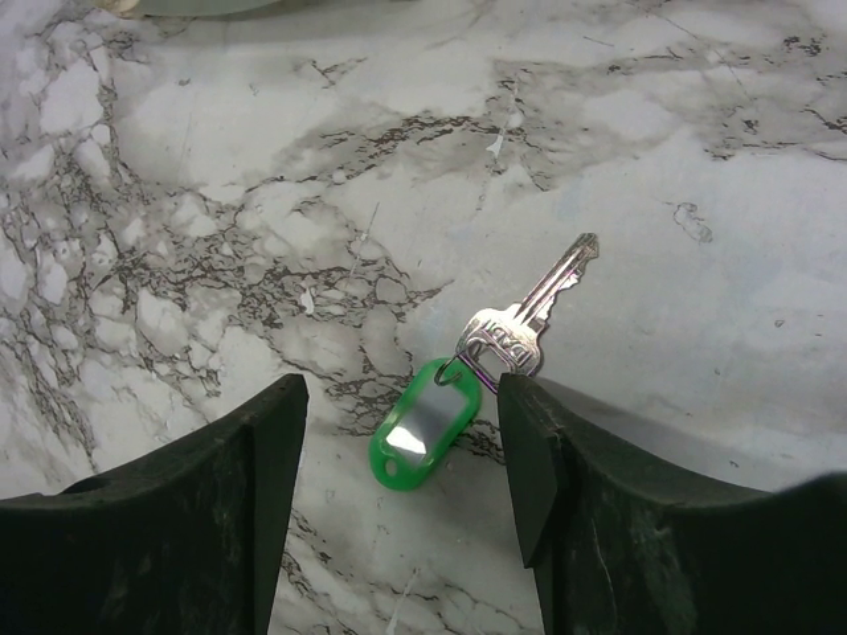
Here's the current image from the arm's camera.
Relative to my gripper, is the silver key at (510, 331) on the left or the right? right
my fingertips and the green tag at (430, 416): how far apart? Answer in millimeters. 20
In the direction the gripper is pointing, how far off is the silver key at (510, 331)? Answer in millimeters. 15
